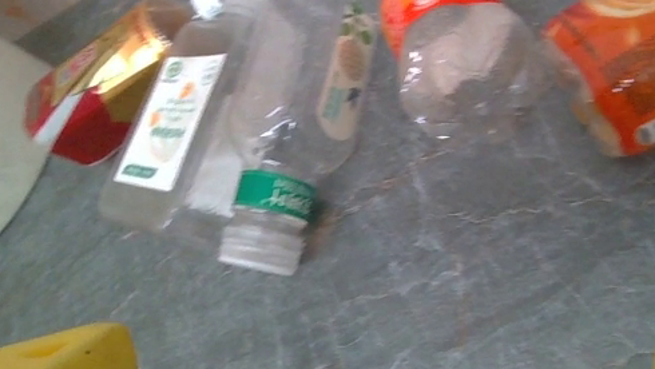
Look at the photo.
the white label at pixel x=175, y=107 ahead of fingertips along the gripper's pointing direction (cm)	22.8
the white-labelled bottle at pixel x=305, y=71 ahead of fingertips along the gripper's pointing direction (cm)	19.0
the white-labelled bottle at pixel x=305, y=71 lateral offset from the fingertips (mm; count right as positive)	-45
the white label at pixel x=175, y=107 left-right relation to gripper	left
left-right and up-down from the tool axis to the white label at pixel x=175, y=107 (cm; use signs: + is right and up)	(-13.3, -4.3)
